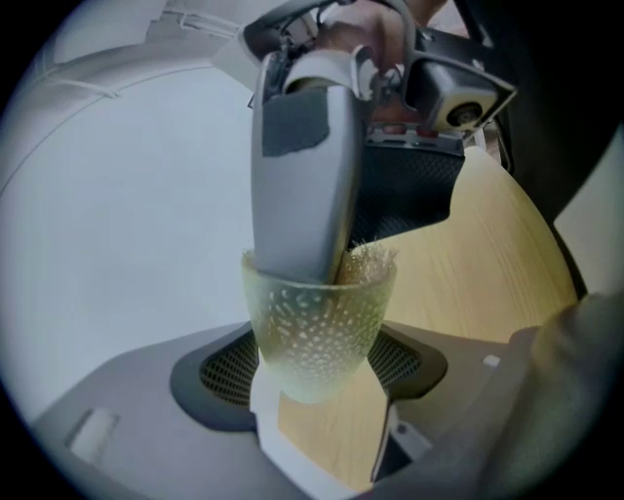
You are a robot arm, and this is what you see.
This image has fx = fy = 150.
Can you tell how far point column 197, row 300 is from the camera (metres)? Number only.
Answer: 0.315
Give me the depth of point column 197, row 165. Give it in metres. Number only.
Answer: 0.414
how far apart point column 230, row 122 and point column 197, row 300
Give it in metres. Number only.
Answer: 0.857
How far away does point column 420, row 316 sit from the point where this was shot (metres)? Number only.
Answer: 0.167
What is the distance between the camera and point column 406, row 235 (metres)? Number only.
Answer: 0.229
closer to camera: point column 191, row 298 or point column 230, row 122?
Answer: point column 191, row 298
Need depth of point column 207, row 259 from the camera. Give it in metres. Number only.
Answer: 0.366
